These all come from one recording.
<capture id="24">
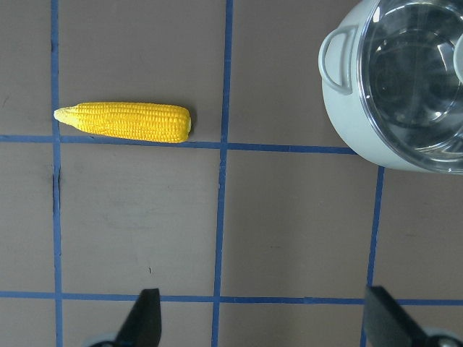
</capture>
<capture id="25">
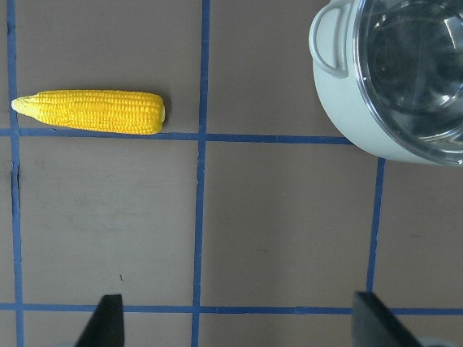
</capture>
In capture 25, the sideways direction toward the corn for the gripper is left.
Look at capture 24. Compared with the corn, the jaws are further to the right in the image.
